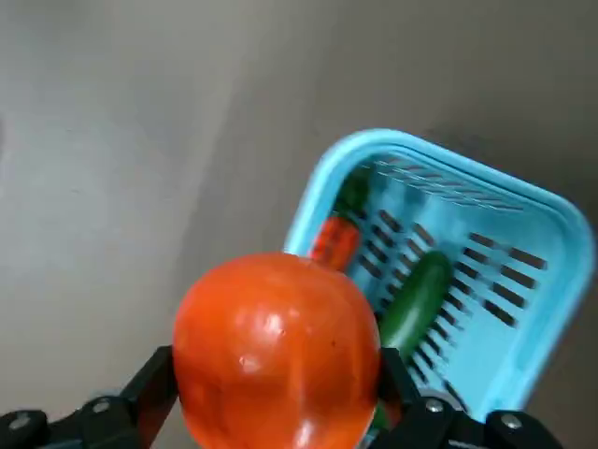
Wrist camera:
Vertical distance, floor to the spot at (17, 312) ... 0 mm
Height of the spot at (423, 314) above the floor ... 43 mm
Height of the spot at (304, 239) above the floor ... 154 mm
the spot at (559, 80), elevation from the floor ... 0 mm
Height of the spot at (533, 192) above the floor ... 154 mm
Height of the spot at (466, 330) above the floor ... 83 mm
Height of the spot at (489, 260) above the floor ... 70 mm
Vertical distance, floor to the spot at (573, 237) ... 151 mm
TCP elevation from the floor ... 245 mm
